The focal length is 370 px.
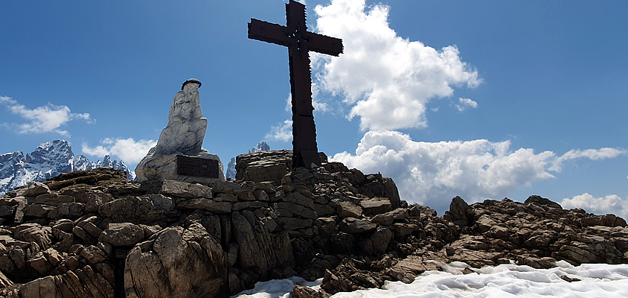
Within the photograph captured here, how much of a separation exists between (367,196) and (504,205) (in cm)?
467

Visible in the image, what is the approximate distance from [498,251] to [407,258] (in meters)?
2.50

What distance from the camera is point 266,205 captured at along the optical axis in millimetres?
10697

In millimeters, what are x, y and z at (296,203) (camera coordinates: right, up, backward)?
(-605, -1669, -11278)

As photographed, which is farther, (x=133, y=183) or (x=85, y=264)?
(x=133, y=183)

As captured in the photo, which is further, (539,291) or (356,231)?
(356,231)

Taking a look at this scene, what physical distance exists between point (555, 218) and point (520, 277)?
179 inches

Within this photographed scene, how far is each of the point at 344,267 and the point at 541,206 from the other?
27.0 ft

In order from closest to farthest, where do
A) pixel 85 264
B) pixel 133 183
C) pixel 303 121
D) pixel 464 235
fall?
pixel 85 264 < pixel 133 183 < pixel 464 235 < pixel 303 121

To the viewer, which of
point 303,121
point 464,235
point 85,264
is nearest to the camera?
point 85,264

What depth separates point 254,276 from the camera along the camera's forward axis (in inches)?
356

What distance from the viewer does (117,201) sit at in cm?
870

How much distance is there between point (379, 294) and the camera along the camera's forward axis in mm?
8056

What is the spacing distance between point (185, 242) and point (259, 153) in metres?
8.47

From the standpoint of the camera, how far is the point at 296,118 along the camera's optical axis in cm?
1471

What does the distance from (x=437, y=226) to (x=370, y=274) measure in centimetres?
367

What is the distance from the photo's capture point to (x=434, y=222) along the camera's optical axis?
487 inches

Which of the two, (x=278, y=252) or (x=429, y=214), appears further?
(x=429, y=214)

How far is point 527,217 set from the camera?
1253cm

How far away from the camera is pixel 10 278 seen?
22.8ft

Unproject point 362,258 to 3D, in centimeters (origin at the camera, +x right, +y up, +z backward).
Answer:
(121, -289, -1007)

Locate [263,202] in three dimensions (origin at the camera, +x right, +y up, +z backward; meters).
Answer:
(-1.56, -1.57, -10.75)

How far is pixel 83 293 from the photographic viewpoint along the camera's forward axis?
7138mm
